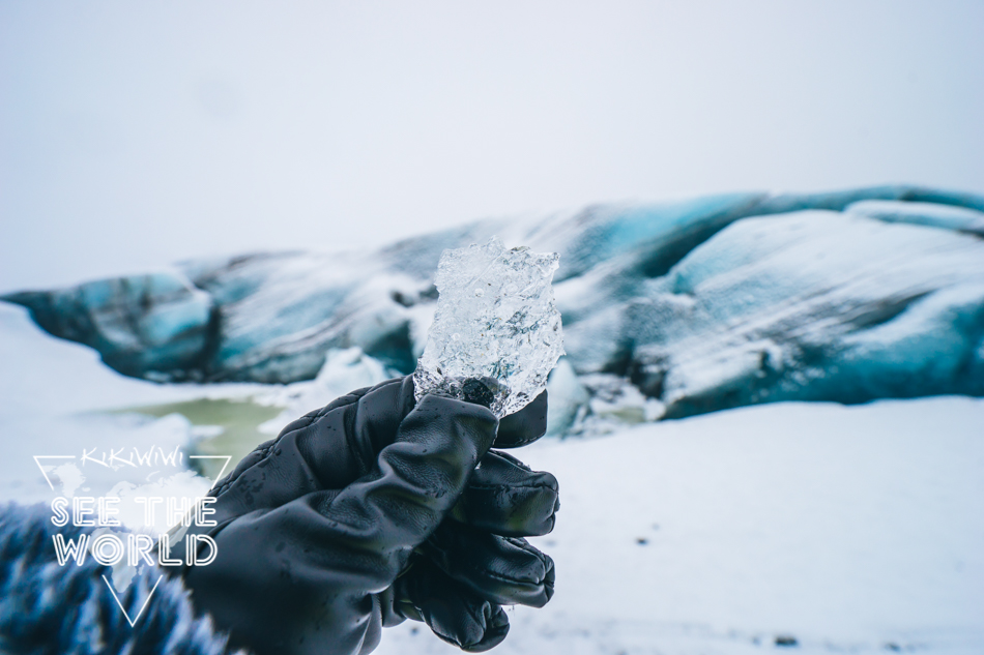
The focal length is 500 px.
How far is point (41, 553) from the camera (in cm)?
13.0
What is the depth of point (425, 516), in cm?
18.2
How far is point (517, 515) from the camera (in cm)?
20.7
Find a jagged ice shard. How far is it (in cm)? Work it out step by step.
Pixel: (492, 328)
Edges: (473, 400), (511, 249)
Span in pixels = sqrt((511 - 473)^2 + (400 - 249)^2) = 156 px
Physical span ≈ 7.0 cm
Distance from the camera = focal length * physical span / span in pixels = 500 * 7.0 / 156 = 22.4 cm
